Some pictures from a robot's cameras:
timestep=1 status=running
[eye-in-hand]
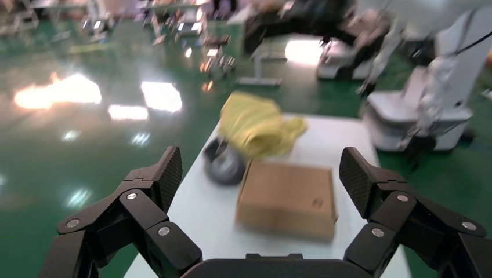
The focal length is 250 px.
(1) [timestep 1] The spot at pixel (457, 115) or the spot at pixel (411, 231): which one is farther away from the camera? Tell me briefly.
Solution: I think the spot at pixel (457, 115).
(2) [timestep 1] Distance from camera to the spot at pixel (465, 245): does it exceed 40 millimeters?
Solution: yep
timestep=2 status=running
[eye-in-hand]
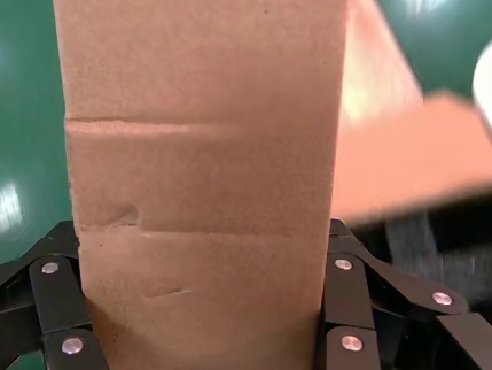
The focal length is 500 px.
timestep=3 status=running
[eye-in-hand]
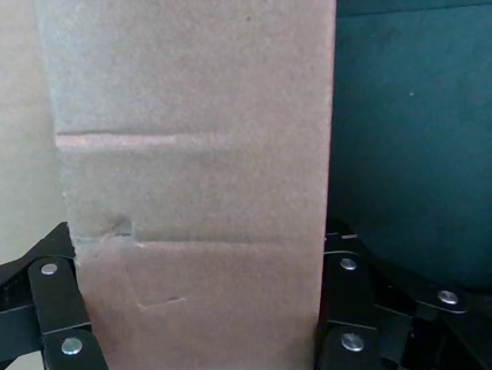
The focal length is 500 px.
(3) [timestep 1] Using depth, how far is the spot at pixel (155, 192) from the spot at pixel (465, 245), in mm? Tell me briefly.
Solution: Approximately 121 millimeters.
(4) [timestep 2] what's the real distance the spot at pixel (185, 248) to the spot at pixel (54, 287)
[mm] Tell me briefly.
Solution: Around 32 millimeters.
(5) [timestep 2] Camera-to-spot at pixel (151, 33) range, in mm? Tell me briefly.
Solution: 93 millimeters.
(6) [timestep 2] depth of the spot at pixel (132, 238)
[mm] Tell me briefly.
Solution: The depth is 107 millimeters.
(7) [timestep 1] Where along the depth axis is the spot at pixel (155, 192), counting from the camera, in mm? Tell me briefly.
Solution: About 120 millimeters from the camera.
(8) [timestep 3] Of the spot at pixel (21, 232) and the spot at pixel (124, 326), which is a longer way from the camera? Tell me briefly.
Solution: Looks like the spot at pixel (21, 232).
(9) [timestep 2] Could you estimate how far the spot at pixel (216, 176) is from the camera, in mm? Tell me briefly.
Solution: Somewhere near 103 millimeters.
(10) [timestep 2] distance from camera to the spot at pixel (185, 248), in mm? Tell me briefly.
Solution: It's 109 millimeters away.
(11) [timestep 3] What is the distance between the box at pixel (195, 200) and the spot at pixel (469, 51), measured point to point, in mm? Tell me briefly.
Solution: Just about 209 millimeters.
